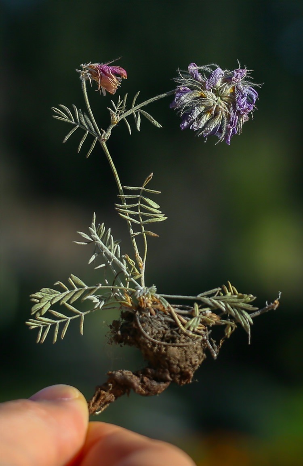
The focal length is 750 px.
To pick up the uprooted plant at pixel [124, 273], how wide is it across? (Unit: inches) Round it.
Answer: 2 inches
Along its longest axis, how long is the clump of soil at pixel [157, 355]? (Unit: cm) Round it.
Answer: 3 centimeters
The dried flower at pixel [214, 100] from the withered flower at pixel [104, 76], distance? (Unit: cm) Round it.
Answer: 3 centimeters
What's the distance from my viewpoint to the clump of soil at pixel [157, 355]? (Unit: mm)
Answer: 181 millimeters
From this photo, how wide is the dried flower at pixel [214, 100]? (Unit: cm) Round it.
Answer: 2 centimeters
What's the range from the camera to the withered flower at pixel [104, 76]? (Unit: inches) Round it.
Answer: 7 inches
